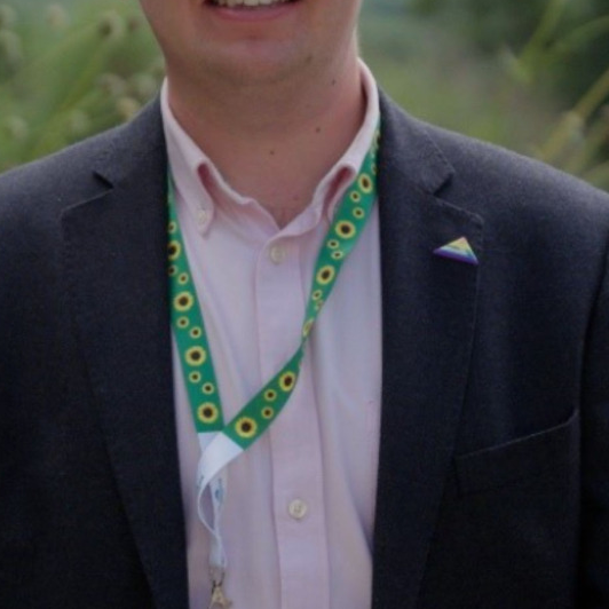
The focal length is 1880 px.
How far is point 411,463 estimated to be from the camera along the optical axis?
6.87 feet

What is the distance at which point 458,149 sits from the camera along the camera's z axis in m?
2.30

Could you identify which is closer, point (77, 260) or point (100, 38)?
point (77, 260)

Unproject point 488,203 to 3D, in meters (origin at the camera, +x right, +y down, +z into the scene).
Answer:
(0.22, -0.12, 2.26)

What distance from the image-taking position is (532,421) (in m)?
2.14

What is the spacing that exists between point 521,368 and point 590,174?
5.59 ft

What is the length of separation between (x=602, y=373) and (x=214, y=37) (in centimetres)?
58

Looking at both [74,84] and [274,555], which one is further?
[74,84]

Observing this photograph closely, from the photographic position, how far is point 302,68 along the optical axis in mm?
2105

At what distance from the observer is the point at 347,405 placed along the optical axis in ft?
7.04

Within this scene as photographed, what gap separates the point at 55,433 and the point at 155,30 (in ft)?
1.57

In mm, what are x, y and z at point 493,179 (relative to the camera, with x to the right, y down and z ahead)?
(229, -152, 2281)

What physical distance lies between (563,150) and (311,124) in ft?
5.86

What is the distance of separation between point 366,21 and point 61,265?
26.0 meters

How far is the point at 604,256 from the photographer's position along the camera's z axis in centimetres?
221

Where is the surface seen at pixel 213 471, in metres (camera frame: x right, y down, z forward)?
(-0.10, 0.18, 2.06)

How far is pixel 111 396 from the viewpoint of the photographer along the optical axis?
6.99 feet

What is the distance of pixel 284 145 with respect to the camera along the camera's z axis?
7.23 feet

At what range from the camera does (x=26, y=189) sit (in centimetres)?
230

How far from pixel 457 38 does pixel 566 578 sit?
2750 cm

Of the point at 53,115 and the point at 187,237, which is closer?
the point at 187,237
